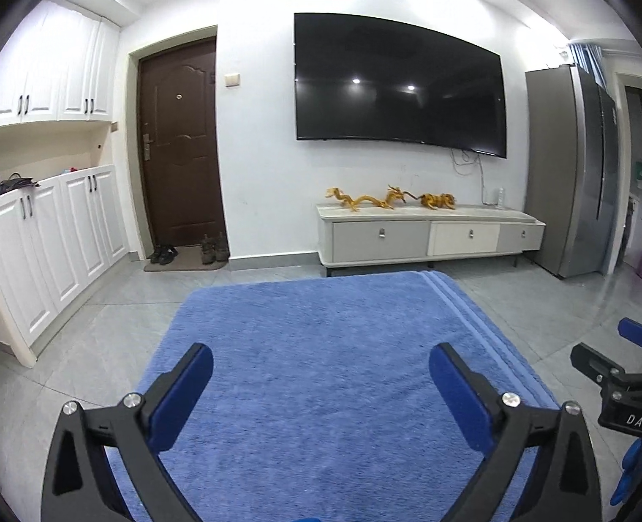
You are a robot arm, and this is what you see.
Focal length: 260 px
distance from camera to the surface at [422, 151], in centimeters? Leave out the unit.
150.9
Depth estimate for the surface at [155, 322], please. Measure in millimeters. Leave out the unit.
1179
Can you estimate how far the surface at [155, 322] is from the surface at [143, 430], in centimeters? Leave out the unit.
144.2
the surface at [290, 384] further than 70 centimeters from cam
no
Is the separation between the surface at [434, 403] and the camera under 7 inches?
no
